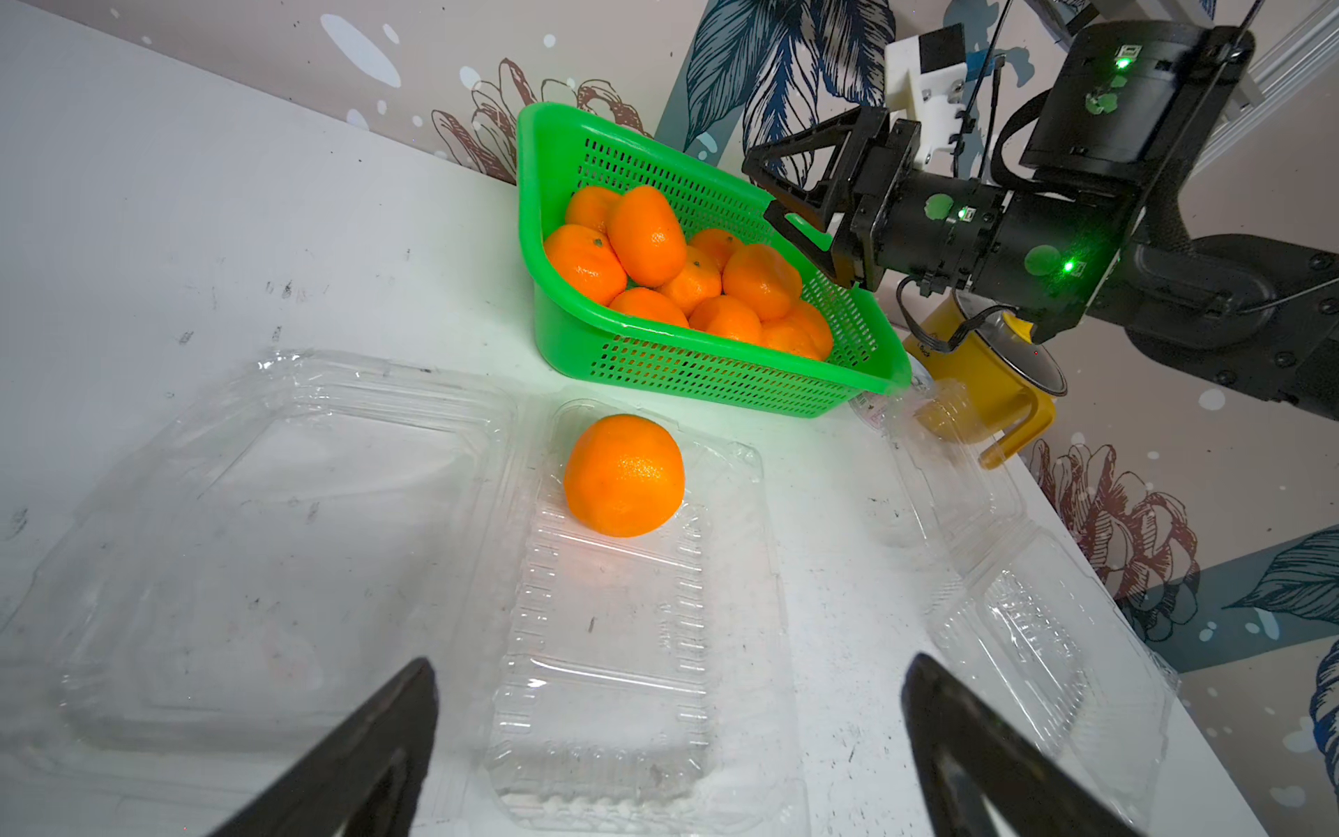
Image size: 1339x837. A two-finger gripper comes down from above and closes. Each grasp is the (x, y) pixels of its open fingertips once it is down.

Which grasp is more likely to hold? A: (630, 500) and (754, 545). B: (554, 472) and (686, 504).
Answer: B

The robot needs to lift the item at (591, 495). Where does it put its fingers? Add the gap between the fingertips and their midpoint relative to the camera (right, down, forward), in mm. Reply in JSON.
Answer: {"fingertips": [[555, 458], [686, 495]], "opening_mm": 88, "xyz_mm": [-26, 40, 293]}

